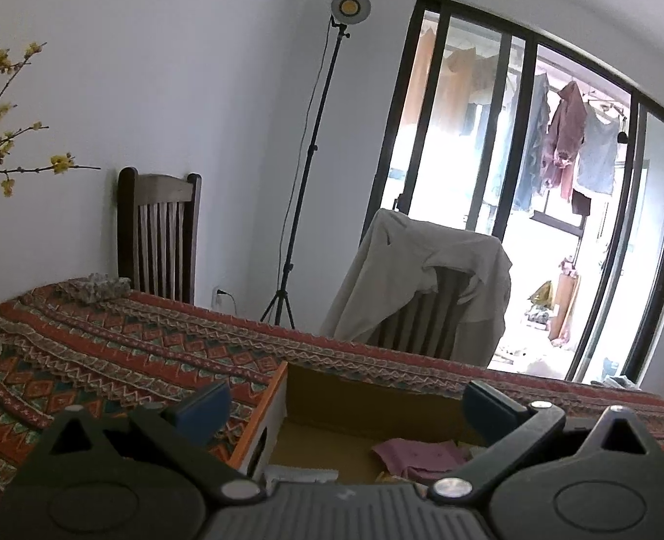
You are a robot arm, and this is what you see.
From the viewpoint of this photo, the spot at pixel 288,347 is 0.55 metres away.
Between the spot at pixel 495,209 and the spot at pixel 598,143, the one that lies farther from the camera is the spot at pixel 598,143.
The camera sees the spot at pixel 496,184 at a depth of 1.92 metres.
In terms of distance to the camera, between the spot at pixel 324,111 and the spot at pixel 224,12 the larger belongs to the spot at pixel 324,111.
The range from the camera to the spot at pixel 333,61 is 1.53 metres.
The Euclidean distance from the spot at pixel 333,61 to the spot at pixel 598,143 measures 2.39 metres.
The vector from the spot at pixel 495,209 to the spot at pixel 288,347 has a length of 1.78 metres.
